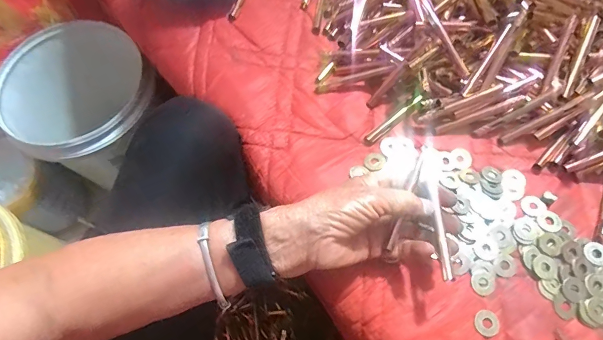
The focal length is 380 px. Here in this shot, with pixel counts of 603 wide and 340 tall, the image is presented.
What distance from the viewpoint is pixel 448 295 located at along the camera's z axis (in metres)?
0.341

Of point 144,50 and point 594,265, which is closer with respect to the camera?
point 594,265

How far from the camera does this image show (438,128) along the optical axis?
40.5cm

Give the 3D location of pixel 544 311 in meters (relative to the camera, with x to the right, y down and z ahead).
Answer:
(0.214, 0.125, 0.336)

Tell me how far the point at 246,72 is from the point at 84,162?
0.484 meters

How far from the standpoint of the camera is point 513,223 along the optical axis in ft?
1.196

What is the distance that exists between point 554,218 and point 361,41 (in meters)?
0.270

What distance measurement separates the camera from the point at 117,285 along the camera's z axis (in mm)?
281

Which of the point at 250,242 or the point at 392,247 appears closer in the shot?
the point at 250,242

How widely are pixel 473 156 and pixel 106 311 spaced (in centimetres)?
36.3

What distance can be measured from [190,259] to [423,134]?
264 millimetres

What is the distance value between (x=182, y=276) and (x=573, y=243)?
353 mm

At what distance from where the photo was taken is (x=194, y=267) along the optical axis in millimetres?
292

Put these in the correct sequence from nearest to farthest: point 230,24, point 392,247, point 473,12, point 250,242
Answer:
point 250,242
point 392,247
point 473,12
point 230,24

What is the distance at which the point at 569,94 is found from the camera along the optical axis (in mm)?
382

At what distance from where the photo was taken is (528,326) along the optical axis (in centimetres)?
33.0

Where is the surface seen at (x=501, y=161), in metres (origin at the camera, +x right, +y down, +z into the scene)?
(0.209, -0.009, 0.398)

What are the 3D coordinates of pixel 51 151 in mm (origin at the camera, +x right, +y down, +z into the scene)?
(-420, -30, 641)

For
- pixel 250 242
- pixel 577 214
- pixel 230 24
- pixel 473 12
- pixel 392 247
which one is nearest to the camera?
pixel 250 242

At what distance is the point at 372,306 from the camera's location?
0.342 metres

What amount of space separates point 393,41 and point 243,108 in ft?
0.602

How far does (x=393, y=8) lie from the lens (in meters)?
0.432

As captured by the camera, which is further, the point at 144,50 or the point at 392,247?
the point at 144,50
